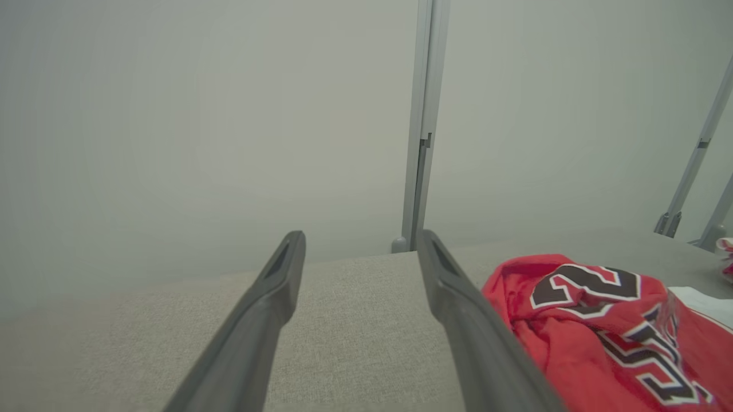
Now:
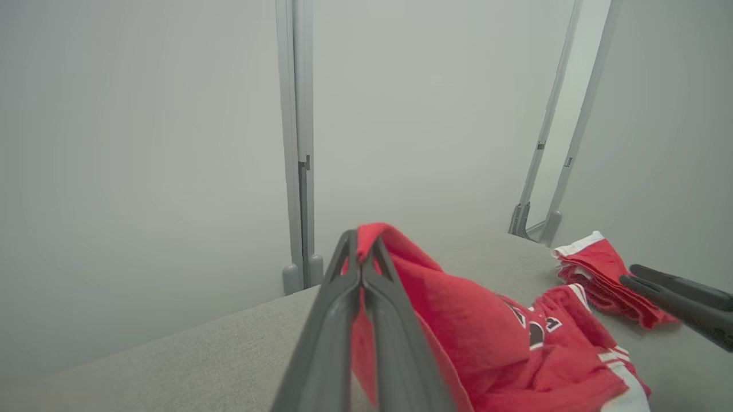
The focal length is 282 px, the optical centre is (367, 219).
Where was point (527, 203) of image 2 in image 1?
[677, 214]
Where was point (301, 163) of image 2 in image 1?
[422, 141]
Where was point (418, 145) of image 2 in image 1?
[546, 130]
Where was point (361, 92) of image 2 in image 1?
[489, 72]
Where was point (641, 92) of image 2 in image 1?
out of view
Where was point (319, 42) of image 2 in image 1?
[453, 23]
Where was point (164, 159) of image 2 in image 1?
[313, 127]
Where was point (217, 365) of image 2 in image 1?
[353, 282]
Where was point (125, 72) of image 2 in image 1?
[295, 53]
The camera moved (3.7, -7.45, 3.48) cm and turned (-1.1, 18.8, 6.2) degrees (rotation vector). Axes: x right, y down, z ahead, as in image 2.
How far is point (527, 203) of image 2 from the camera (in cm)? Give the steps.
Same point in image 1: (677, 214)
Lens distortion: too large to triangulate
Depth ≈ 120.7 cm
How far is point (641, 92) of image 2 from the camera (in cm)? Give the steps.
Same point in image 1: out of view, so can't triangulate
Depth ≈ 80.9 cm
